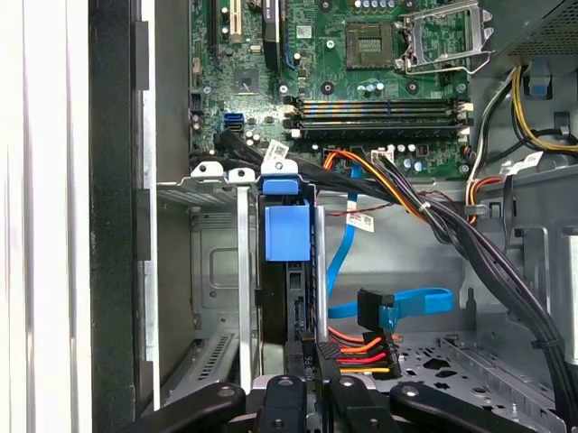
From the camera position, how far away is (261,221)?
17.3cm

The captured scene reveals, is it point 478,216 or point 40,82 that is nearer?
point 478,216

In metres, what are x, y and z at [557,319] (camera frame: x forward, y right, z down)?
(0.218, 0.166, 0.060)

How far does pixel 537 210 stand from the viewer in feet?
0.778

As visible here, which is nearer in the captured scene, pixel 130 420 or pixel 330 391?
pixel 330 391

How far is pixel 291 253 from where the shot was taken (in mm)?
171

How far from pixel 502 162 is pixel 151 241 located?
1.022 feet

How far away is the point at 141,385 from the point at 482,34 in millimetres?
351

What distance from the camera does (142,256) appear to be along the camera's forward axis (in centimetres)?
15.9

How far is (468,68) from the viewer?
12.33 inches

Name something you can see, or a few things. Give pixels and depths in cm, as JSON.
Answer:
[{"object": "disk", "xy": [286, 298], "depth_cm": 17.5}]

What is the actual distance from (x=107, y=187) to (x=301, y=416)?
0.122 meters

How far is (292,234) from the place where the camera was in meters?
0.171

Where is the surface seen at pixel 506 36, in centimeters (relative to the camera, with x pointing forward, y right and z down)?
(27.5, 17.0, -14.4)

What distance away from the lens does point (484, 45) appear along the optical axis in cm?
29.4

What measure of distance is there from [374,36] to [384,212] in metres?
0.158

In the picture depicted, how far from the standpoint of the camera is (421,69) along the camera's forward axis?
0.316m

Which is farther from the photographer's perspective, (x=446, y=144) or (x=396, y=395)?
(x=446, y=144)
